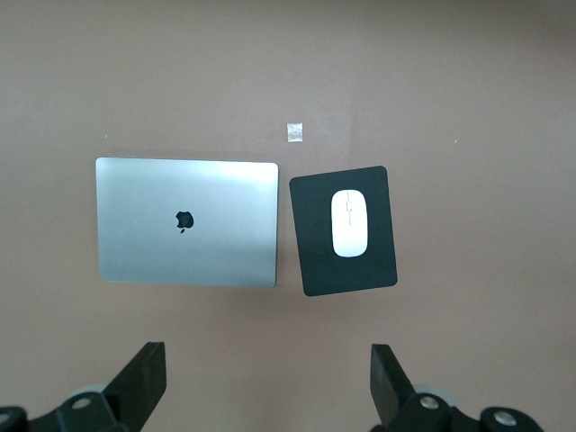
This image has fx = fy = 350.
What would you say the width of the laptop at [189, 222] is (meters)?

0.210m

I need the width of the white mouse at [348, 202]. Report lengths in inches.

2.3in

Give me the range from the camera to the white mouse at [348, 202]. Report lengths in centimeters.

58.5cm

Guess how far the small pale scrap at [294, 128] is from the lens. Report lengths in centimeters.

57.3cm

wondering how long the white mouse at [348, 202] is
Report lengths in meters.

0.113m

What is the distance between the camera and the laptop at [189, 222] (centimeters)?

58.4cm

